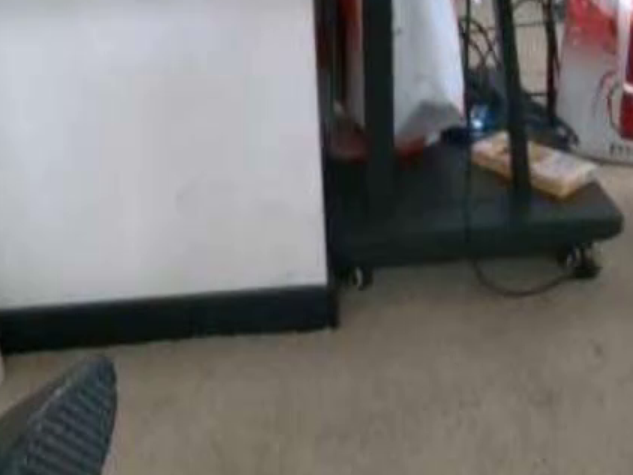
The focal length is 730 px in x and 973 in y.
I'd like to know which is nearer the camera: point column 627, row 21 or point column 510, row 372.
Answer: Point column 510, row 372.
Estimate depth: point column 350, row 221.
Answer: 1.048 metres.
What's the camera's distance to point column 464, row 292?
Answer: 1.025 metres.
